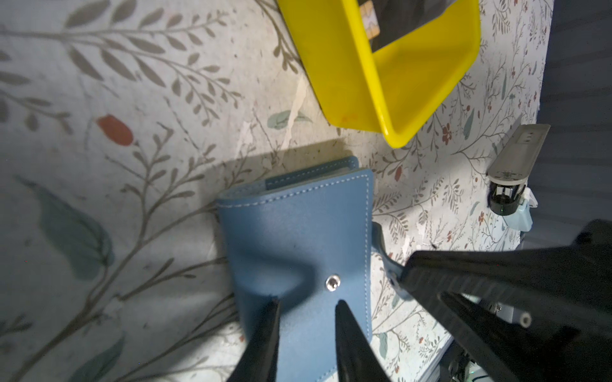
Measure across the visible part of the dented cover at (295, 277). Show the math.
Actual size ≈ 6.6 cm
Opposite edges: (233, 291), (370, 262)
Size in the image = √((370 − 233)² + (291 − 262)²) = 140 px
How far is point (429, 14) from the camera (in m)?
0.08
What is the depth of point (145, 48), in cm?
6.7
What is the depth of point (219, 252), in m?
0.09
